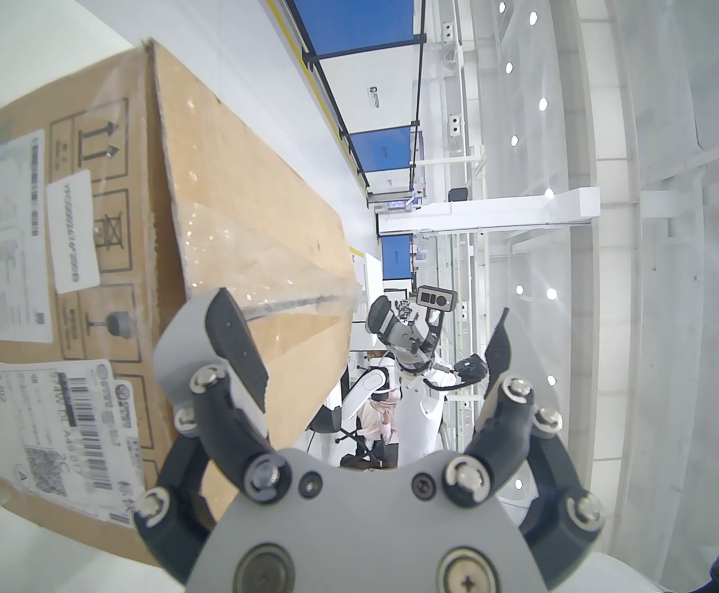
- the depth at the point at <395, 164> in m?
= 4.56
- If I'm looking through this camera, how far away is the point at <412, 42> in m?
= 2.28
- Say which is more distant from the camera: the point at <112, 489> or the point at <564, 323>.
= point at <564, 323>
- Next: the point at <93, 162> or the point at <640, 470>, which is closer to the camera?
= point at <93, 162>
